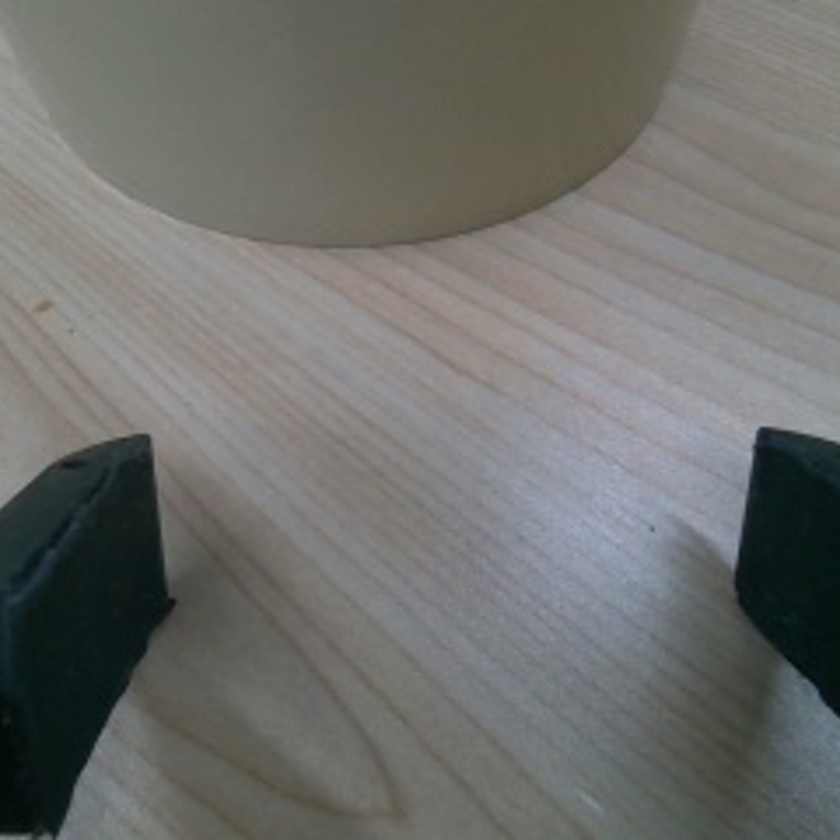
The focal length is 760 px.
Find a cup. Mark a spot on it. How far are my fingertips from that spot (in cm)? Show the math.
Where the fingertips would meet: pixel (447, 464), depth ≈ 11.2 cm
Cup: pixel (302, 120), depth ≈ 11.0 cm
Forward = object depth - fingertip depth = 11.0 - 11.2 = -0.2 cm
Right of the fingertips ≈ -2.1 cm
Down from the fingertips ≈ -5.0 cm
Distance = √(forward² + right² + down²) = √((-0.2)² + (-2.1)² + (-5.0)²) = 5.4 cm
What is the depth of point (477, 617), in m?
0.100
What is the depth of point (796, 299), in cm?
12.5
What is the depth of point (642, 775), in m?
0.091
